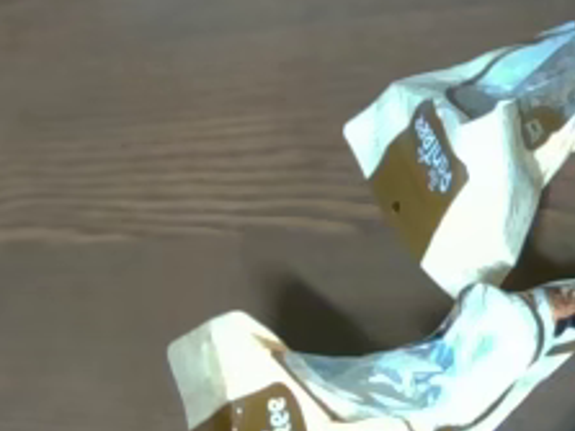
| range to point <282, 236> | 51 cm. |
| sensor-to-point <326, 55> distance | 54 cm. |
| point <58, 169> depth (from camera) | 61 cm. |
